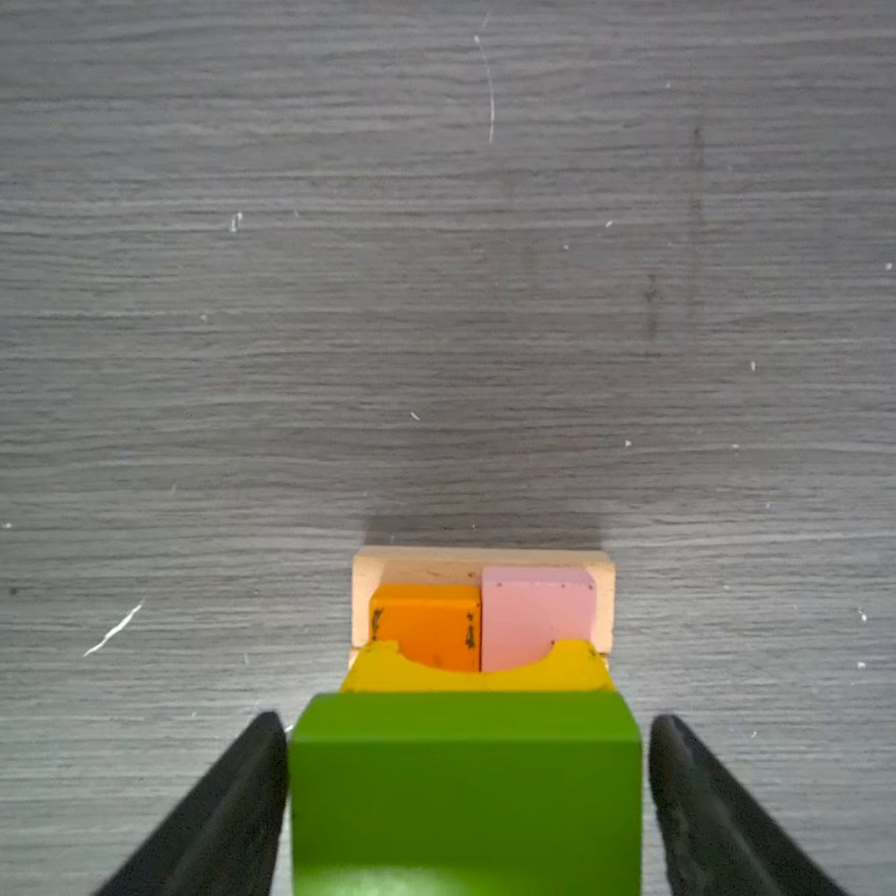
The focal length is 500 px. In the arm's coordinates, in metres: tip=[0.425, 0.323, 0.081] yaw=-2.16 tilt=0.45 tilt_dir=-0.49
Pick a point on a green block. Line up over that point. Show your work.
Green block: pixel (464, 784)
Where the gripper would land: (478, 737)
Offset right in the image ~ -0.002 m
Offset up in the image ~ -0.001 m
Image right, in the arm's axes = (cos(yaw), sin(yaw)) = (cos(-2.16), sin(-2.16)) = (-0.556, -0.831)
Image up, in the arm's axes = (-sin(yaw), cos(yaw)) = (0.831, -0.556)
Move = offset right * image right + offset up * image up = -0.002 * (-0.556, -0.831) + (-0.001) * (0.831, -0.556) = (0.000, 0.002) m
New position = tip + move = (0.425, 0.323) + (0.000, 0.002) = (0.425, 0.325) m
Length of the move = sqrt(0.000**2 + 0.002**2) = 0.002 m
Lined up to begin with (within 0.02 m)? 0.002 < 0.02, so yes
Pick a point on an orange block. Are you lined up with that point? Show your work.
Orange block: pixel (425, 625)
Where the gripper would land: (478, 737)
Offset right in the image ~ -0.016 m
Offset up in the image ~ 0.007 m
Image right, in the arm's axes = (cos(yaw), sin(yaw)) = (cos(-2.16), sin(-2.16)) = (-0.556, -0.831)
Image up, in the arm's axes = (-sin(yaw), cos(yaw)) = (0.831, -0.556)
Move = offset right * image right + offset up * image up = -0.016 * (-0.556, -0.831) + 0.007 * (0.831, -0.556) = (0.015, 0.009) m
New position = tip + move = (0.425, 0.323) + (0.015, 0.009) = (0.440, 0.332) m
Length of the move = sqrt(0.015**2 + 0.009**2) = 0.017 m
Lined up (within 0.02 m)? 0.017 < 0.02, so yes
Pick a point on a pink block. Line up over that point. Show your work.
Pink block: pixel (538, 612)
Where the gripper would land: (478, 737)
Offset right in the image ~ 0.013 m
Offset up in the image ~ 0.011 m
Image right, in the arm's axes = (cos(yaw), sin(yaw)) = (cos(-2.16), sin(-2.16)) = (-0.556, -0.831)
Image up, in the arm's axes = (-sin(yaw), cos(yaw)) = (0.831, -0.556)
Move = offset right * image right + offset up * image up = 0.013 * (-0.556, -0.831) + 0.011 * (0.831, -0.556) = (0.002, -0.017) m
New position = tip + move = (0.425, 0.323) + (0.002, -0.017) = (0.427, 0.306) m
Length of the move = sqrt(0.002**2 + (-0.017)**2) = 0.017 m
Lined up to begin with (within 0.02 m)? 0.017 < 0.02, so yes
